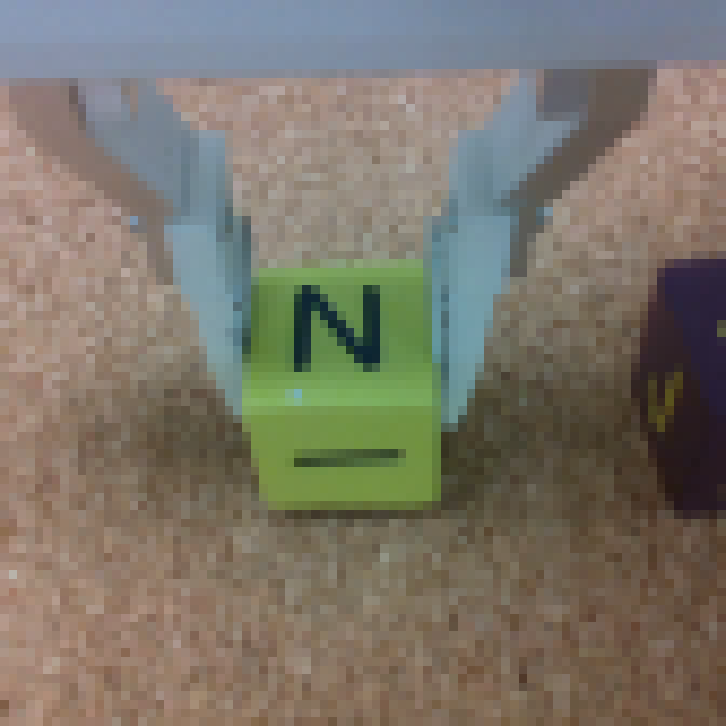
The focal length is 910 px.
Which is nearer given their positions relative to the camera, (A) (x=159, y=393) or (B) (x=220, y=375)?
(B) (x=220, y=375)

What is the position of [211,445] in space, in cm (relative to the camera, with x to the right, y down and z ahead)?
(-3.5, 1.8, 20.1)

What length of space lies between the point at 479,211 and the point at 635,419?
0.075 meters

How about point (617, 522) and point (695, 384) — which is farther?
point (617, 522)

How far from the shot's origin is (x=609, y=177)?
24.2 centimetres

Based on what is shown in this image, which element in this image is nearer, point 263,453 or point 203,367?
point 263,453

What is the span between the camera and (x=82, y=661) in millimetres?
174

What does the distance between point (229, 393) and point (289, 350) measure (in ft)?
0.054

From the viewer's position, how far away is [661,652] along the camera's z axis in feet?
0.548

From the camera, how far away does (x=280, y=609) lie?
0.177 meters

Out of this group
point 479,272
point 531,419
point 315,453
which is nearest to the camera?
point 479,272

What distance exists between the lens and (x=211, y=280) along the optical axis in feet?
0.503

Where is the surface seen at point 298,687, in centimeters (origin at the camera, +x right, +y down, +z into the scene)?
(-1.4, 5.9, 16.8)

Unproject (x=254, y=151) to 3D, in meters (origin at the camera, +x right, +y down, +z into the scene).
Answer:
(-0.033, -0.061, 0.259)

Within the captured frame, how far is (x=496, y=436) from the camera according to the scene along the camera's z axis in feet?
0.644

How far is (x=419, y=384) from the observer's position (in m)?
0.160

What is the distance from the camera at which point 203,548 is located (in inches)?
7.33

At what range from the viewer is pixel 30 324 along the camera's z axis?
0.227 metres

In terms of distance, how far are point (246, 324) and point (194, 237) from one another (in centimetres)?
2.5

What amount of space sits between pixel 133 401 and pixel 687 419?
0.394 ft

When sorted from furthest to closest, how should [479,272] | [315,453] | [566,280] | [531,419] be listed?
[566,280] > [531,419] > [315,453] > [479,272]

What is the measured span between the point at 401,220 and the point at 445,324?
3.02 inches

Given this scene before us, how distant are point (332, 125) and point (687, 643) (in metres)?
0.168
